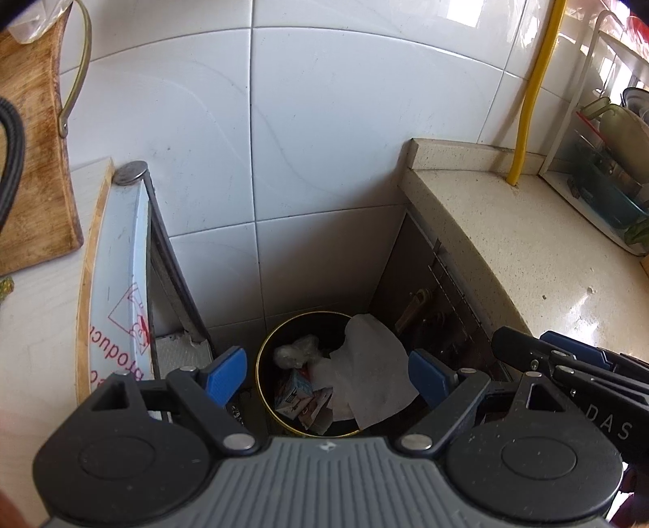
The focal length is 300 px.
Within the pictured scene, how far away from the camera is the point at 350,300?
62.8 cm

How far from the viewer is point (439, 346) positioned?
1.284ft

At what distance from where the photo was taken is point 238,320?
56.4cm

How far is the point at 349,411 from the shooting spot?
1.417 feet

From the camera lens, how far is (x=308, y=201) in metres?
0.392

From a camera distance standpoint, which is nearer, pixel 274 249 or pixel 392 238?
pixel 274 249

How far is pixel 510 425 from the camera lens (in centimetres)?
5.7

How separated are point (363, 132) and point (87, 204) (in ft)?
1.003

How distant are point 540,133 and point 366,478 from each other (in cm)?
58.8

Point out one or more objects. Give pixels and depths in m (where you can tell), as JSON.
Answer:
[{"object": "small carton", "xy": [294, 392], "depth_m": 0.485}, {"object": "wooden board", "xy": [37, 163]}, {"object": "leaning panel", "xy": [118, 264], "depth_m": 0.182}, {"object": "white paper sheet", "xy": [369, 374], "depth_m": 0.478}]

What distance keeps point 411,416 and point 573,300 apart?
0.308 m

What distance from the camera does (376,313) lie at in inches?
24.31

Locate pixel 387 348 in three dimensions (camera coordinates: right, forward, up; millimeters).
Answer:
(105, 491, -116)

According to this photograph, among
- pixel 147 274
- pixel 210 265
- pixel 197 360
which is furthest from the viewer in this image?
pixel 197 360

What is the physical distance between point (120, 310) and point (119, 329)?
1.4 centimetres

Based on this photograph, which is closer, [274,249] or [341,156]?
[341,156]

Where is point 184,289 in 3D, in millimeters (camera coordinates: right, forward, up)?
(-208, 410, -16)

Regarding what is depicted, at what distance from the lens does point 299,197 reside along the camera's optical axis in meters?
0.382
